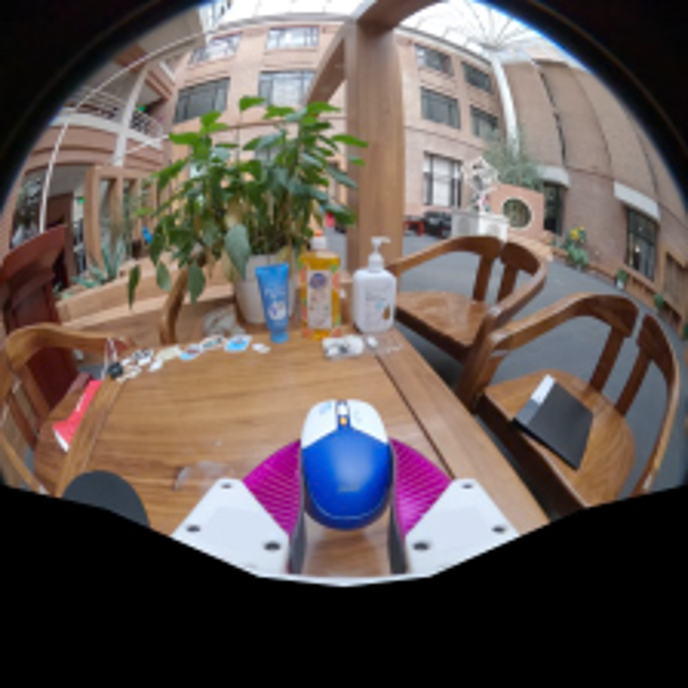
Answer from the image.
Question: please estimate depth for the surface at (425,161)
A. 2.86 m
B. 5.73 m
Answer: B

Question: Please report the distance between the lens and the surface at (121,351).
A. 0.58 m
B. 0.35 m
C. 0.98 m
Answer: A

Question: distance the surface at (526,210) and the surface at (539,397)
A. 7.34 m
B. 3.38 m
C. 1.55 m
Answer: A

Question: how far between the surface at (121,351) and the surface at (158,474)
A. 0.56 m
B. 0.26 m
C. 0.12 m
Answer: A

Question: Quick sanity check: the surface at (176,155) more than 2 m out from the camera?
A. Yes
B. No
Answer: A

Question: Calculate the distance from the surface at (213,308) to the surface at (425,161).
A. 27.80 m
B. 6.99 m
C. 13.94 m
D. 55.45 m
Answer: B

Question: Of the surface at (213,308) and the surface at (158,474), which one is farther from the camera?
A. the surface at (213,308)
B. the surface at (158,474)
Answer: A

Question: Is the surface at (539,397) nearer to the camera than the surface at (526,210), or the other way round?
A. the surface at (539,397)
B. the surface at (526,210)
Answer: A

